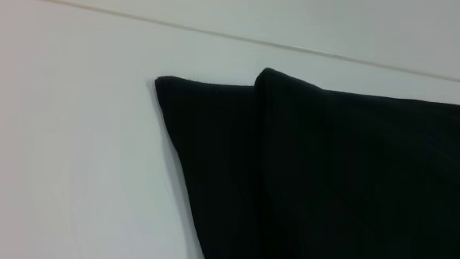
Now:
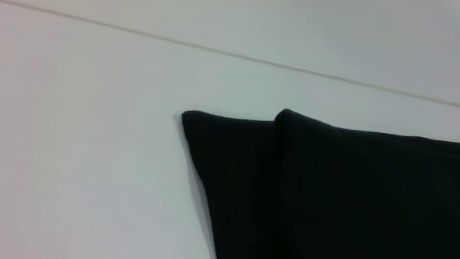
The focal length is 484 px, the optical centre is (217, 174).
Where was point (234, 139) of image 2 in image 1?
[213, 106]
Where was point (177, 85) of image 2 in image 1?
[149, 48]
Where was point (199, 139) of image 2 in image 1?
[173, 107]
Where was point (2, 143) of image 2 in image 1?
out of view
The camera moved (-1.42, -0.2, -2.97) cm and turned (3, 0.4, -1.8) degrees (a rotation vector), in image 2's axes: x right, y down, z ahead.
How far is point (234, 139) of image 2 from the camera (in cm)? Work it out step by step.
In image 1: (213, 106)
Lens distortion: small
Corrected for the turn = (213, 106) rotated by (-3, -0.4, 1.8) degrees = (211, 132)
Shift in x = 211 - 234 = -23 px
Pixels from centre = 211 - 217 = -6 px
Depth = (focal length * move right - pixels from centre * move ahead) / shift = (484 * (-1.42) - (-6) * (-2.97)) / (-23) = (-687.28 - 17.82) / (-23) = -705.1 / (-23) = 30.7 cm
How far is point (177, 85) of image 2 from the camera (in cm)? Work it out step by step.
In image 1: (149, 48)
Lens distortion: small
Corrected for the turn = (149, 48) rotated by (-3, -0.4, 1.8) degrees = (150, 73)
Shift in x = 150 - 177 = -27 px
Pixels from centre = 150 - 217 = -67 px
Depth = (focal length * move right - pixels from centre * move ahead) / shift = (484 * (-1.42) - (-67) * (-2.97)) / (-27) = (-687.28 - 198.99) / (-27) = -886.27 / (-27) = 32.8 cm
